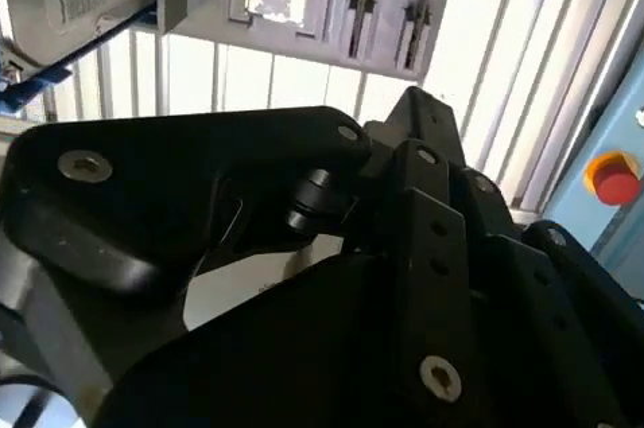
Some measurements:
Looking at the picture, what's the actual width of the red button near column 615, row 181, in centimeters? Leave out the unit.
2.8
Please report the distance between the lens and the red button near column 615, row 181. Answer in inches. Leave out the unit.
13.9
